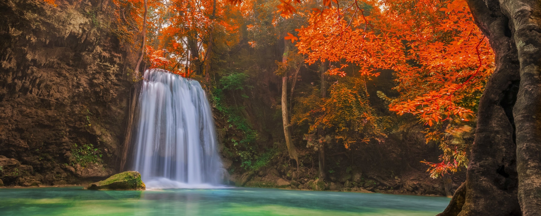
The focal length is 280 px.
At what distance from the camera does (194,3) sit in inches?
703

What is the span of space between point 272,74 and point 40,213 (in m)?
14.6

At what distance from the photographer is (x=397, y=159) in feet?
44.9

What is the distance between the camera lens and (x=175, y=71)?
19703 mm

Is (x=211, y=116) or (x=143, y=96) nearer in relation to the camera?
(x=143, y=96)

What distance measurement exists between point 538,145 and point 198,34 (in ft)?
60.9

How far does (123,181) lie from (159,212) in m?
5.02

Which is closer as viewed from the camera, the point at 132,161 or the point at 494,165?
the point at 494,165

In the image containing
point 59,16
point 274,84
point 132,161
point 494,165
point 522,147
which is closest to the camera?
point 522,147

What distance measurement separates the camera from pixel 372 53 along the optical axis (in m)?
5.01

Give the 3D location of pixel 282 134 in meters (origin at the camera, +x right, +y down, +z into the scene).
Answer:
(0.74, 1.58, 16.72)

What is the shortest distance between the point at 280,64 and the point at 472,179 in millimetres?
12372

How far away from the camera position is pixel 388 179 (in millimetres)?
13438

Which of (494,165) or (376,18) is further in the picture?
(376,18)

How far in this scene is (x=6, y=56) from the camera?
9234 mm

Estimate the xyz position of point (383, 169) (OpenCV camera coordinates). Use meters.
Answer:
(5.58, 3.04, 13.85)

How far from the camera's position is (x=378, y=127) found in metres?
12.4

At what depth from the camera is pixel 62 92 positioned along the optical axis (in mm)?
10844

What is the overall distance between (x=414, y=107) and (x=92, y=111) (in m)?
12.6

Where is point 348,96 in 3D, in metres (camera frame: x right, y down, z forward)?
(3.46, -0.50, 12.43)

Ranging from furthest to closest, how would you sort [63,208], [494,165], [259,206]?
[259,206] > [63,208] > [494,165]

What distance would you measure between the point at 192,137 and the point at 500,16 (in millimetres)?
13120

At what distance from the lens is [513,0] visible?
2498mm
